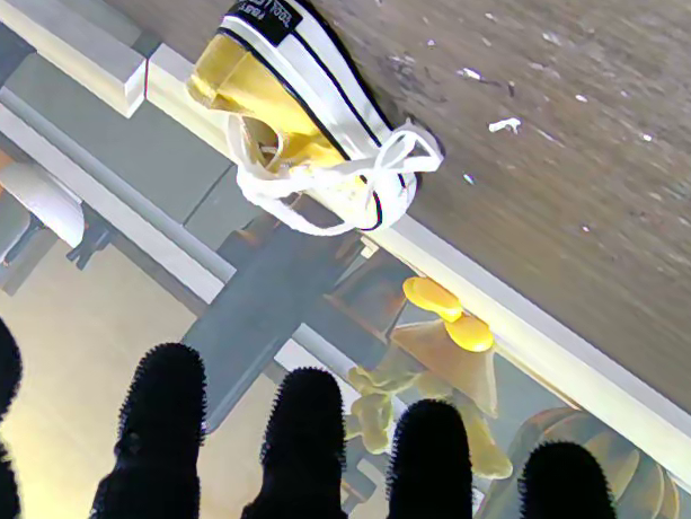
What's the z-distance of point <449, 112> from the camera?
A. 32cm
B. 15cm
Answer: A
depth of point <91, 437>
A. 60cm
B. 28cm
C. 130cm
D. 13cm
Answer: A
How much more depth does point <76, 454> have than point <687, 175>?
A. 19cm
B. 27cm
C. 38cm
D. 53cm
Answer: C
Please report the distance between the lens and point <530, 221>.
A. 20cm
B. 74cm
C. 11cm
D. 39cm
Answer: D
